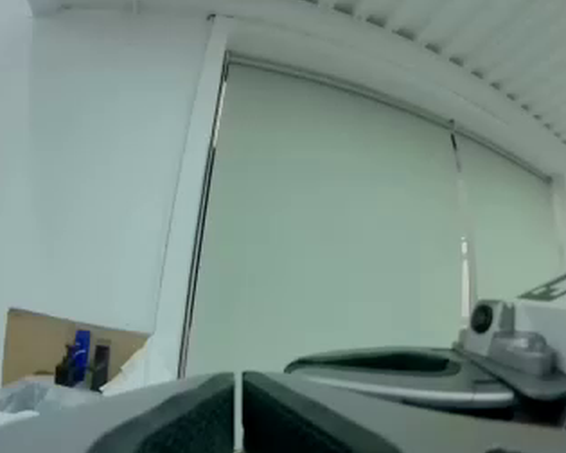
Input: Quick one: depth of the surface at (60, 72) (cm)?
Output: 97.9 cm
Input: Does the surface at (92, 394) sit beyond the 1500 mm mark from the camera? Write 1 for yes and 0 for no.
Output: 0
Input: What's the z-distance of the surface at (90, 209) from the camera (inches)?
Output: 35.3 in
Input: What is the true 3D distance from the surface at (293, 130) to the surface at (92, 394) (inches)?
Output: 58.4 in
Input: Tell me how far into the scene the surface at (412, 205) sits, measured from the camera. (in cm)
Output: 159.5 cm
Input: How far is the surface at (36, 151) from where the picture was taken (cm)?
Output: 86.7 cm
